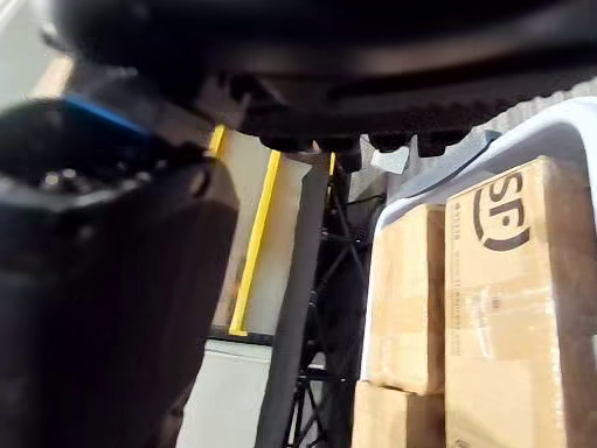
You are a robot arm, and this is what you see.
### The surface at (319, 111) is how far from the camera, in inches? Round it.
3

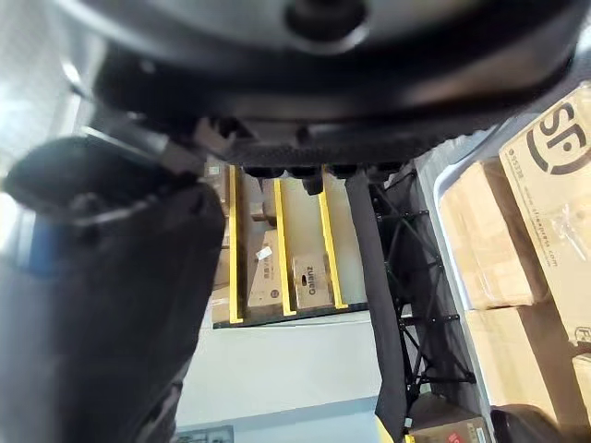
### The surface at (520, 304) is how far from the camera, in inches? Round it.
14

